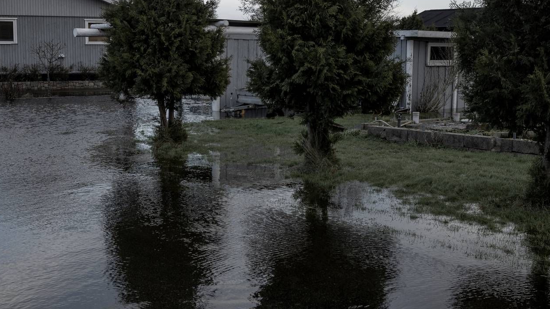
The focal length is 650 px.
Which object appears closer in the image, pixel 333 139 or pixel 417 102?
pixel 333 139

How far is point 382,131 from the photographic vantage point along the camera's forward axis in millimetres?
14632

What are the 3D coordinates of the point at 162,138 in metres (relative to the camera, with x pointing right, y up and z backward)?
(-2.34, 0.33, -13.30)

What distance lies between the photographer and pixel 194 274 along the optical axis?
6093 millimetres

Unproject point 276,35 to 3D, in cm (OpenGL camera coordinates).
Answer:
(1, 183, -1007)

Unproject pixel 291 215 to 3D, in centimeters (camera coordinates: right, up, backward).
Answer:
(21, -78, -836)

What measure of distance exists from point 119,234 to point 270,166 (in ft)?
15.4

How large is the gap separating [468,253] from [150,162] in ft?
21.8

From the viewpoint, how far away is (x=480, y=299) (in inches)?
223

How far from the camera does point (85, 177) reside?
1037 cm

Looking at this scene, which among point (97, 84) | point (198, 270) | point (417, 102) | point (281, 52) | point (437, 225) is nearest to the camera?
point (198, 270)

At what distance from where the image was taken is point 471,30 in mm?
8702

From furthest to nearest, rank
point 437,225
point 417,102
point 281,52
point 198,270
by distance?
point 417,102 > point 281,52 > point 437,225 > point 198,270

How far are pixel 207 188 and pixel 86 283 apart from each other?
4.22m

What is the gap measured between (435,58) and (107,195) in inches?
541

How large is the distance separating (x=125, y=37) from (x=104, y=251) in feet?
21.4

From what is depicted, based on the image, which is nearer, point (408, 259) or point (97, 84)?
point (408, 259)

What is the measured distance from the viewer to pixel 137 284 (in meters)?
5.77

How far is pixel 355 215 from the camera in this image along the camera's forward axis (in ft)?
27.6

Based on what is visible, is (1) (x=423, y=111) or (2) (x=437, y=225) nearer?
(2) (x=437, y=225)

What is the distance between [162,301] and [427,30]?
15.7m

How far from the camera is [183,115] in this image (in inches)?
791

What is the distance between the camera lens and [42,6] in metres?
27.9
